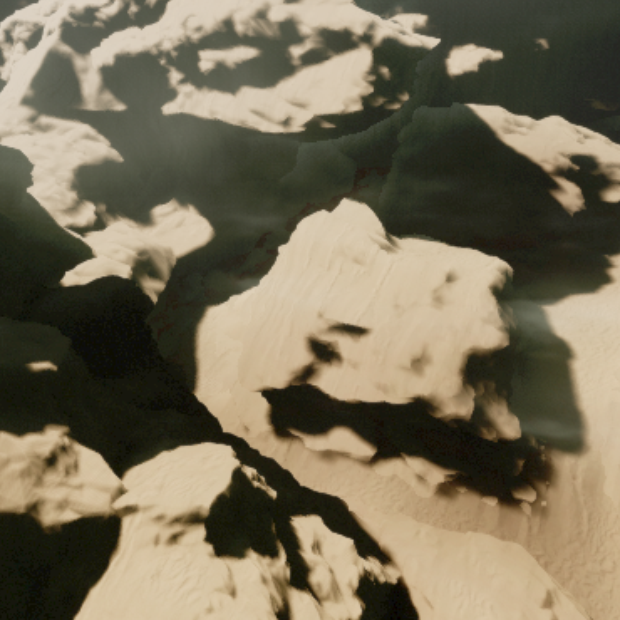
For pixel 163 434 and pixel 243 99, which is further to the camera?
pixel 243 99

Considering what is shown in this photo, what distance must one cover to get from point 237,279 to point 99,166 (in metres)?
16.1

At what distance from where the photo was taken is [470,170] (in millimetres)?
50119

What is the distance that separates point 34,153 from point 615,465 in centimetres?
4707

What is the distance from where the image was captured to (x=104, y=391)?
21982mm

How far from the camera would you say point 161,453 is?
56.8 feet

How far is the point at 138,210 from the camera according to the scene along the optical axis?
4797 centimetres

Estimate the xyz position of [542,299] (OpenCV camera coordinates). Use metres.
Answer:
(16.19, -0.63, 41.88)

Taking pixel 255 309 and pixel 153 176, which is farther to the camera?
pixel 153 176

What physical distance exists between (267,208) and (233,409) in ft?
83.6

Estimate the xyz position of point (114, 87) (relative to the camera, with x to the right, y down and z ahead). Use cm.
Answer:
(-1892, -2124, 5021)

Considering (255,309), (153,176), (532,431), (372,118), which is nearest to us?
(532,431)

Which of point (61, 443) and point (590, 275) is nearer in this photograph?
point (61, 443)

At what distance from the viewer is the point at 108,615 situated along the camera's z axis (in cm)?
1350

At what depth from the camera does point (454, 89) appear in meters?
70.5

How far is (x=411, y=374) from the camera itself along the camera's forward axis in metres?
29.3

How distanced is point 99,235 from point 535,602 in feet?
119

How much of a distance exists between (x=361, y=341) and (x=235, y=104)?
25.3 meters

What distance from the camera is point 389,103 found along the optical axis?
42.7 metres

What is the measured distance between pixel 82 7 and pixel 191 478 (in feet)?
179

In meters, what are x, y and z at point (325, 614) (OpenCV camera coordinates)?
(0.38, 8.82, 15.33)

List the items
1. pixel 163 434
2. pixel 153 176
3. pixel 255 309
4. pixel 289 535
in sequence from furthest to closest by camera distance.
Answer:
pixel 153 176
pixel 255 309
pixel 163 434
pixel 289 535

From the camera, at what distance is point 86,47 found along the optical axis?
51700 mm
